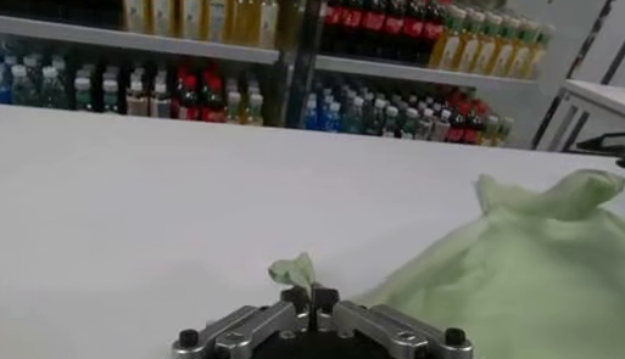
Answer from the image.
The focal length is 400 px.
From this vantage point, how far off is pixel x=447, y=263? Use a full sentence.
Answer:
From the lens, pixel x=447, y=263 is about 37.6cm away.
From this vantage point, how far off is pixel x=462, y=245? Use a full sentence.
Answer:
From the lens, pixel x=462, y=245 is about 40.4cm away.
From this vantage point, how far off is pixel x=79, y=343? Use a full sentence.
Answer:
From the lens, pixel x=79, y=343 is about 23.0cm away.
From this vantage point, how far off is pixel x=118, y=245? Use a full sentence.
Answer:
From the lens, pixel x=118, y=245 is about 30.4cm away.
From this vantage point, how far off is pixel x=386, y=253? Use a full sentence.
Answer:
From the lens, pixel x=386, y=253 is about 37.8cm away.
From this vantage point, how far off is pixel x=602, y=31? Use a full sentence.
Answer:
From the lens, pixel x=602, y=31 is about 238.5cm away.
